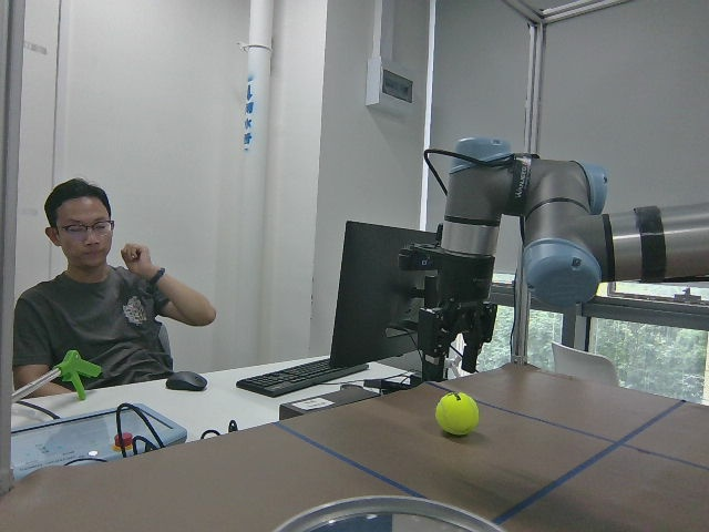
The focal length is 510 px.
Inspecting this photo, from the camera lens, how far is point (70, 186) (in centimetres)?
144.0

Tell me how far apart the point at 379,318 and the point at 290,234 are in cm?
148.4

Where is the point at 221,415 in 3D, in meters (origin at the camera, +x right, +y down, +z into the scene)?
(-0.299, 0.329, 1.151)

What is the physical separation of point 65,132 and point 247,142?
81.8cm

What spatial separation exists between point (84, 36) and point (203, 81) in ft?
1.907

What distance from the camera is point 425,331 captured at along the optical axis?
2.222ft

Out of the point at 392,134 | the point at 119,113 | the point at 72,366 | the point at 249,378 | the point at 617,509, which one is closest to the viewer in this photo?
the point at 617,509

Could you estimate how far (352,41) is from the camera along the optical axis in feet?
8.482

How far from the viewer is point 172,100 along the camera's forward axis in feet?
8.573

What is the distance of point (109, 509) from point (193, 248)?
2.312 meters

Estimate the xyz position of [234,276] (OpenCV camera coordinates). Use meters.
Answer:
(-0.649, 0.045, 2.775)

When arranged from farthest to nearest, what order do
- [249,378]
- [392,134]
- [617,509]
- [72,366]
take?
[392,134] → [249,378] → [72,366] → [617,509]

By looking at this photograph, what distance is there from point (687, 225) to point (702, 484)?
1.314 feet

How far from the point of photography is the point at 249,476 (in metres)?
0.647

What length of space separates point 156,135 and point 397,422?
2.212 metres

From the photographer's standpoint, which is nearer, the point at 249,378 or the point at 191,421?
the point at 191,421

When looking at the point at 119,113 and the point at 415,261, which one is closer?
the point at 415,261

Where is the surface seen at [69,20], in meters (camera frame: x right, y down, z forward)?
(-1.267, -1.100, 2.270)

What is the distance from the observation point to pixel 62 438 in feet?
2.987

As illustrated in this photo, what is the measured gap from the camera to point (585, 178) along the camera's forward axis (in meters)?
0.629

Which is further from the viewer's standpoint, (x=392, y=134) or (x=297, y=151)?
(x=392, y=134)

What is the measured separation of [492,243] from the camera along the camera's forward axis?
0.671 meters

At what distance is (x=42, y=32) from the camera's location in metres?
2.207
